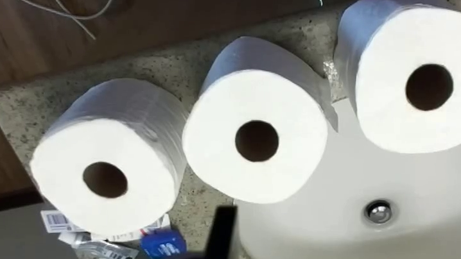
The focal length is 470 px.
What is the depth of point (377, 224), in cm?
67.7
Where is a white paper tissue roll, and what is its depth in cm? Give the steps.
Pixel: (107, 164)
Opposite edges: (64, 214), (177, 99)
Apparent size = √((177 − 64)² + (214 − 99)²) = 161 px
Actual size ≈ 16.7 cm
Depth = focal length × actual size / apparent size = 470 × 16.7 / 161 = 48.8 cm
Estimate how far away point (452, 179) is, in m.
0.620
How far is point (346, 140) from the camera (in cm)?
57.5
